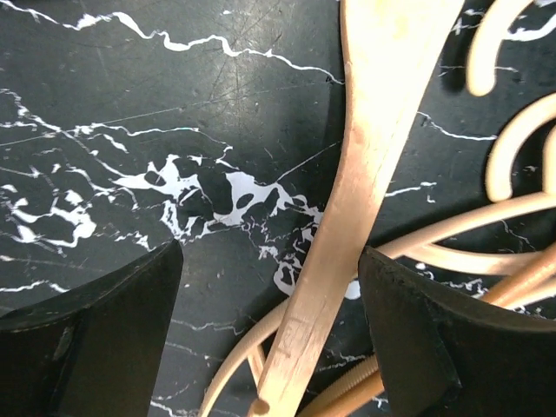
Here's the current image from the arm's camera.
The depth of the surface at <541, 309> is 0.180 m.
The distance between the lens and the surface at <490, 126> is 0.148 m.
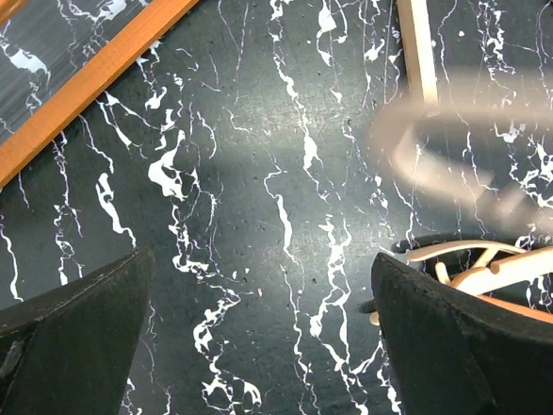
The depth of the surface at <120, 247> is 0.316 m.
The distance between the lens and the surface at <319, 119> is 0.323 m.
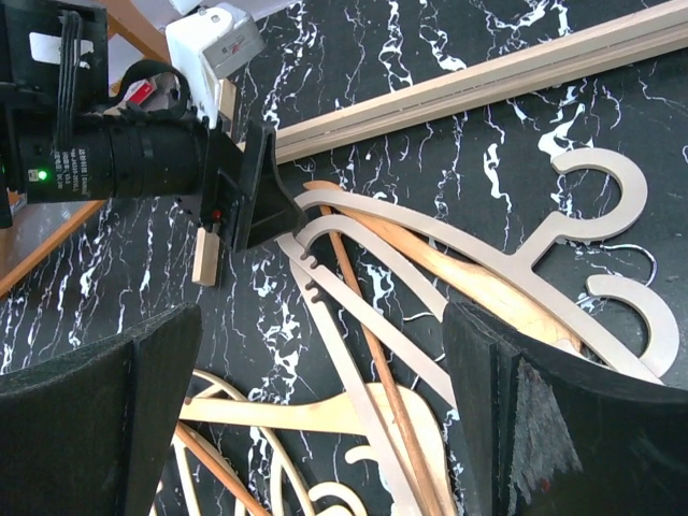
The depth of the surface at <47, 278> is 0.639 m.
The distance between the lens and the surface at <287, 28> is 0.546 m.
